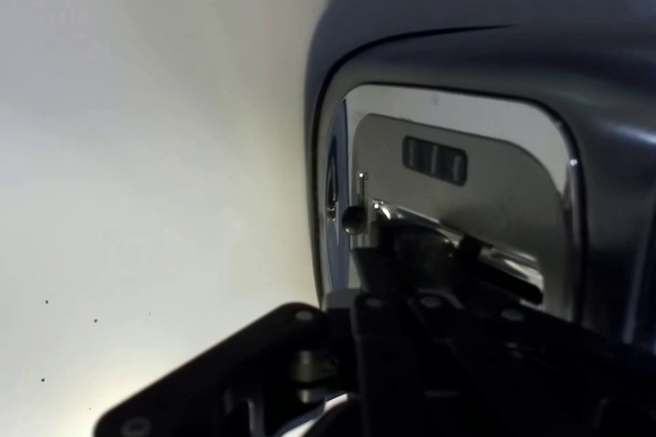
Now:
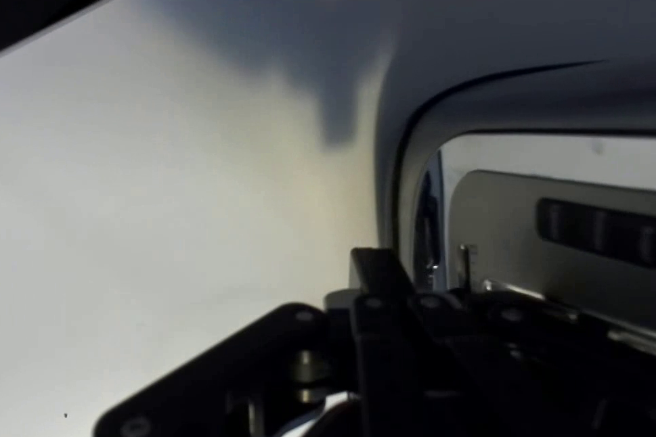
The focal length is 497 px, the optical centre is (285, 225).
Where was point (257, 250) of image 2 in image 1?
[204, 175]
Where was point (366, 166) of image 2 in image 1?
[297, 108]
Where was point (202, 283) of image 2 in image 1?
[158, 200]
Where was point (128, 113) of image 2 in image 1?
[94, 55]
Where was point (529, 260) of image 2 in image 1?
[397, 182]
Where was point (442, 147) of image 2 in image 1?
[347, 95]
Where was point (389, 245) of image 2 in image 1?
[310, 174]
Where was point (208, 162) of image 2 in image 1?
[163, 99]
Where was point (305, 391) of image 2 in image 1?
on the gripper
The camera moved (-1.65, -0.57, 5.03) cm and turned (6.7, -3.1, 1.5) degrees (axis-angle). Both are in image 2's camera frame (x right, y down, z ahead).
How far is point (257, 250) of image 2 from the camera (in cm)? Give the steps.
Same point in image 1: (204, 175)
Lens distortion: small
Corrected for the turn = (204, 175) rotated by (-6.7, 3.1, -1.5) degrees = (231, 235)
Parallax in x = 231 − 257 = -26 px
Pixels from centre = 231 − 285 = -54 px
Depth = (focal length × move right − pixels from centre × move ahead) ÷ parallax = (497 × (-1.65) − (-54) × 5.03) ÷ (-26) = (-820.05 − (-271.62)) ÷ (-26) = -548.43 ÷ (-26) = 21.1 cm
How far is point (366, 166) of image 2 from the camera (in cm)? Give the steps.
Same point in image 1: (297, 108)
Lens distortion: small
Corrected for the turn = (297, 108) rotated by (-6.7, 3.1, -1.5) degrees = (321, 167)
Parallax in x = 321 − 366 = -45 px
Pixels from centre = 321 − 285 = 36 px
Depth = (focal length × move right − pixels from centre × move ahead) ÷ parallax = (497 × (-1.65) − 36 × 5.03) ÷ (-45) = (-820.05 − 181.08) ÷ (-45) = -1001.13 ÷ (-45) = 22.2 cm
